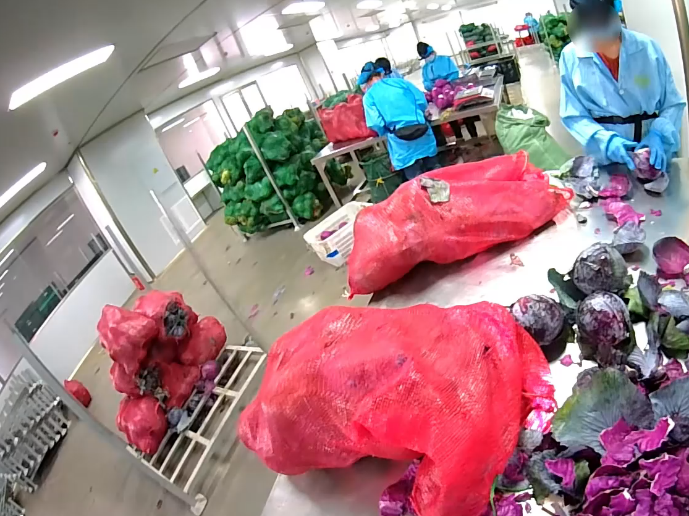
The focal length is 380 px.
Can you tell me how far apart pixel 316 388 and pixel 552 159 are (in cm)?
241.3

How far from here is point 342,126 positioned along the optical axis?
3329 mm

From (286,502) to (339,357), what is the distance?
372 mm

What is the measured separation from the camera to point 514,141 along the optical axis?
7.932 feet

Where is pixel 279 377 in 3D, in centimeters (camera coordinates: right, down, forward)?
(-13.9, 23.3, 73.4)

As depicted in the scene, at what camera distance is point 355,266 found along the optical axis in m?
1.188

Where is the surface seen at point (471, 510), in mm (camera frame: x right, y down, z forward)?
(176, 394, 474)

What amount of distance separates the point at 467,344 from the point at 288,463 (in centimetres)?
43.0

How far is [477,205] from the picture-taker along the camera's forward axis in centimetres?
107.5

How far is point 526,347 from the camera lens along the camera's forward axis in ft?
2.193

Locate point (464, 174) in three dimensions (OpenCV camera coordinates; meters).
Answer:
(0.370, -0.271, 1.149)

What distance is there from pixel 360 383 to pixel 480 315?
0.262 metres

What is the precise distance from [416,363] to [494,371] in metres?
0.133

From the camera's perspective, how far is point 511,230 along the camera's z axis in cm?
106.9

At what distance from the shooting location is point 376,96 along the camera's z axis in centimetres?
279.6

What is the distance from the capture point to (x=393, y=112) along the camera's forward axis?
2.758 m

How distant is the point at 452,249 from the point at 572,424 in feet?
2.206

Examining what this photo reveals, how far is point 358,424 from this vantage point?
55.0cm
